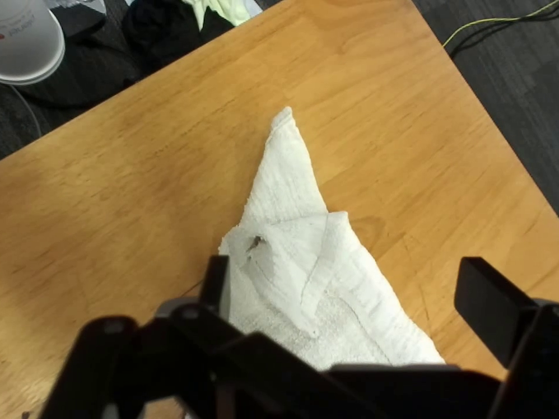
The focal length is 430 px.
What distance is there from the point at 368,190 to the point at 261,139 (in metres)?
0.099

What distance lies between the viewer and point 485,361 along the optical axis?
14.60 inches

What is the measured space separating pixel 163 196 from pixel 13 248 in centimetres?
10.1

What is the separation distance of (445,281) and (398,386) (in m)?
0.302

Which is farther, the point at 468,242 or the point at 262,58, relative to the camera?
the point at 468,242

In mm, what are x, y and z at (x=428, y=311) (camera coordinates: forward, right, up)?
(359, 123, -85)

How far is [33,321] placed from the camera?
267 mm

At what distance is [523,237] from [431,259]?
0.339ft

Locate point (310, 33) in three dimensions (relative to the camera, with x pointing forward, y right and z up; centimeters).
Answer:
(35.6, 2.6, 14.6)

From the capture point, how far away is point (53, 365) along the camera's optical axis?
10.53 inches

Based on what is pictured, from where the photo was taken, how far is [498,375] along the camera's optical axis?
374 millimetres

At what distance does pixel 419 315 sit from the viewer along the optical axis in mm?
356

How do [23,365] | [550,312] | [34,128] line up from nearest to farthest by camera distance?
[550,312] < [23,365] < [34,128]

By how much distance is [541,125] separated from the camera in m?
1.674

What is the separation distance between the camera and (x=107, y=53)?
1124 mm

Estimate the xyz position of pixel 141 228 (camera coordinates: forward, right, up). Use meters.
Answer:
(0.295, -0.097, -0.013)

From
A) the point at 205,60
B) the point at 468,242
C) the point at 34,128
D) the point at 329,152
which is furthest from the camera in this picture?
the point at 34,128

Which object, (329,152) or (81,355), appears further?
(329,152)

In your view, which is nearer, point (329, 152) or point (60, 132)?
point (60, 132)

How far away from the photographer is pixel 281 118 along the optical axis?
1.080ft

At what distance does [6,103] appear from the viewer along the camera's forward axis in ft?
3.366

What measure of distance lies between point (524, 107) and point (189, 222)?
1.726 meters

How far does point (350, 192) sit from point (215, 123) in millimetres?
122
